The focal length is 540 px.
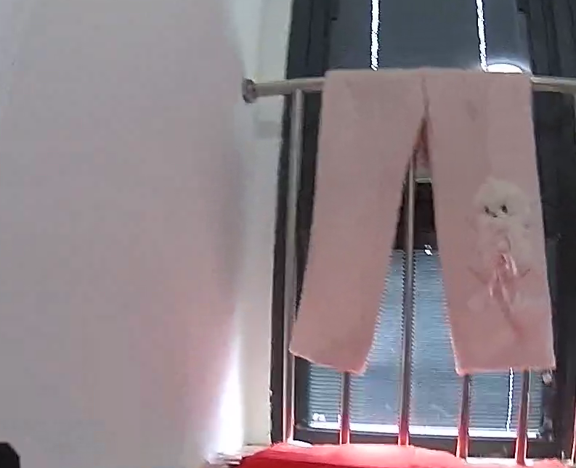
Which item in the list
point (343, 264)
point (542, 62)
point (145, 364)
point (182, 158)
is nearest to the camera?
point (145, 364)

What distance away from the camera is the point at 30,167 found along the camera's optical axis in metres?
0.61

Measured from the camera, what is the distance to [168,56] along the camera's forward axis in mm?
938

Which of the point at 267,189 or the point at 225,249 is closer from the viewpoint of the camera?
the point at 225,249

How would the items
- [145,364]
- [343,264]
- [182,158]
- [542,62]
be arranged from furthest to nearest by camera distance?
1. [542,62]
2. [343,264]
3. [182,158]
4. [145,364]

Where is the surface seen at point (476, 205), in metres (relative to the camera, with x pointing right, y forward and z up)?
(0.374, 1.041, 0.065)

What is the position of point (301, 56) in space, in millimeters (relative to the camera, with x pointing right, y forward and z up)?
(25, 1412, 482)

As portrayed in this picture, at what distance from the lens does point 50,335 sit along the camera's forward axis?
63.7 centimetres

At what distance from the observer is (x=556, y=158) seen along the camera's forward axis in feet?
3.75

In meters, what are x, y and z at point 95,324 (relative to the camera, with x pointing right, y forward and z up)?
(-0.278, 0.734, -0.118)

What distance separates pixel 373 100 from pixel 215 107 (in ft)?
1.12

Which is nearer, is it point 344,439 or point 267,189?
point 344,439

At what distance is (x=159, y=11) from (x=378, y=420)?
3.172 feet

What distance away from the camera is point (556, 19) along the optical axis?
4.042 ft

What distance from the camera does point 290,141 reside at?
126.9 cm

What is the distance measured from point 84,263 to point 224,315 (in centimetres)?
50.4

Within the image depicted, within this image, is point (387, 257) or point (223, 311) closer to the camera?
point (387, 257)

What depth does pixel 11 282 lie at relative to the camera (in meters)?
0.58

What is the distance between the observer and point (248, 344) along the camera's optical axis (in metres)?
1.29

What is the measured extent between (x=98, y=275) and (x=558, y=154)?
1.00 meters

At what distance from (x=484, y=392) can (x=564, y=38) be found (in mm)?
935

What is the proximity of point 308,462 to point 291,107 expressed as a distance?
2.637 feet

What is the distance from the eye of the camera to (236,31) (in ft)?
4.05
